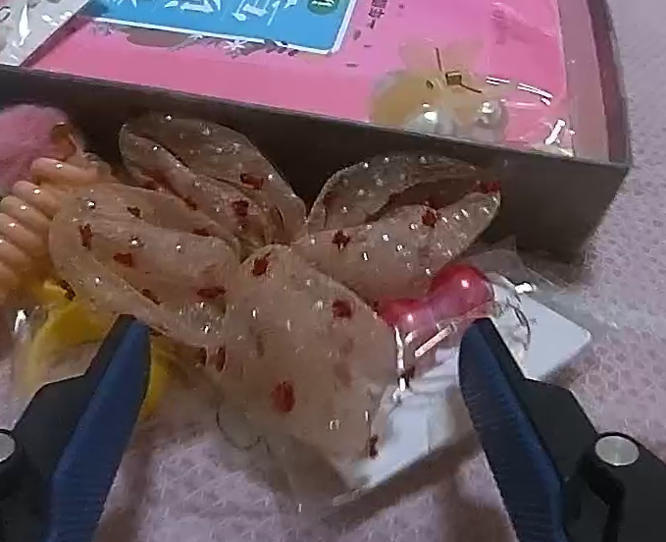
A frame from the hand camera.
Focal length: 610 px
- Is the distance from the camera to the tray at pixel (593, 82) greater than the distance to the spot at (531, 59)? Write 1 for yes and 0 for no.
- 0
- How far from the camera would you say the spot at (533, 39) is (centimeters)?
- Approx. 23.5 cm
- In three-dimensional space, how far apart are the spot at (531, 59) and the tray at pixel (593, 82) (centimeters)?
- Approx. 4.4 cm
- What's the camera's distance to the spot at (51, 498) (centimeters)?
- Approx. 7.0 cm
